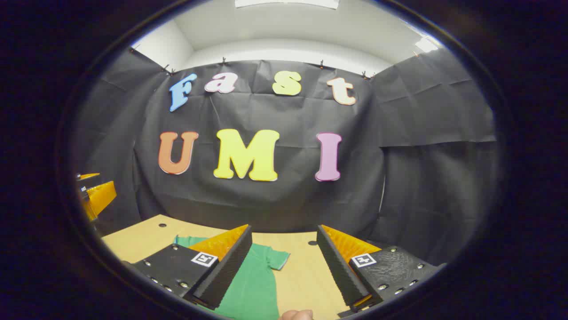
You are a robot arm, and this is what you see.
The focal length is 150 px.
How far off is the spot at (x=374, y=108) from whoever took this picture?
=> approximately 830 mm
Checking: how far is the spot at (x=297, y=263) from the spot at (x=267, y=206)?
=> approximately 390 mm
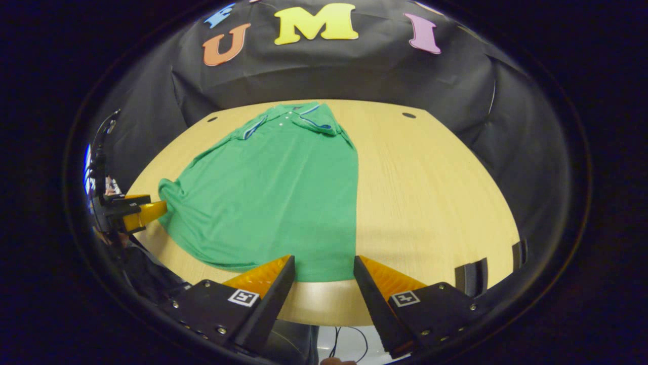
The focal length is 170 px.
How far off is the spot at (x=343, y=232) from whoever took this picture?
=> approximately 193 mm
Checking: how far is the spot at (x=343, y=232) from the spot at (x=335, y=186)?
=> approximately 88 mm
